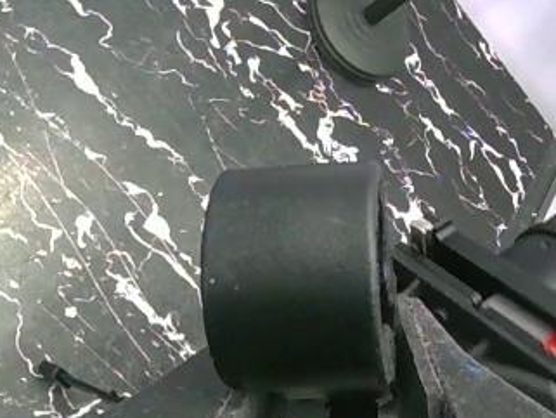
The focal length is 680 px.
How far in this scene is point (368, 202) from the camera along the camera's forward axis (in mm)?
96

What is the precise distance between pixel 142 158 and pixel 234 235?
1.282ft

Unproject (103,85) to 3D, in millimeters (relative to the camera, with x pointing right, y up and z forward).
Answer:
(-117, 83, 474)

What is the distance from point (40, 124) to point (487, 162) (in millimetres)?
426

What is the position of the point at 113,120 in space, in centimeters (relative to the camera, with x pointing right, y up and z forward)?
(-10.9, 5.9, 47.1)

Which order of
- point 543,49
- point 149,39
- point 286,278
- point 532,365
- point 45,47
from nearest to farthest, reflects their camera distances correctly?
point 286,278 < point 532,365 < point 45,47 < point 149,39 < point 543,49

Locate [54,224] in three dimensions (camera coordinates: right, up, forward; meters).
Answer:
(-0.136, -0.010, 0.433)

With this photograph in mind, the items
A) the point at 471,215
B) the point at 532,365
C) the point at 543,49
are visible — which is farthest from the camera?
the point at 543,49

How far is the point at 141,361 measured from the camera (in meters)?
0.439

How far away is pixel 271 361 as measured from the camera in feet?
0.313

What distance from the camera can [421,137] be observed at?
62.8 cm

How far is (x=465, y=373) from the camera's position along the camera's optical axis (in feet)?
0.312

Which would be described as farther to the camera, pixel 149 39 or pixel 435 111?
pixel 435 111

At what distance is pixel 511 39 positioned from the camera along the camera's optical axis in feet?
2.367

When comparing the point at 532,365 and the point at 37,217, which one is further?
the point at 37,217

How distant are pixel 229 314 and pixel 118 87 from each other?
0.410m

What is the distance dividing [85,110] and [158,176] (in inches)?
2.49

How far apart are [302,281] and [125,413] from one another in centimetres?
2.8

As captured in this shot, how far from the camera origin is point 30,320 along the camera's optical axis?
0.412m

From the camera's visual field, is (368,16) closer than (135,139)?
No

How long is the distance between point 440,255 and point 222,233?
0.196 m

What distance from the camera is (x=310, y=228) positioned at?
0.095 metres

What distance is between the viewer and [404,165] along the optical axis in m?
0.606
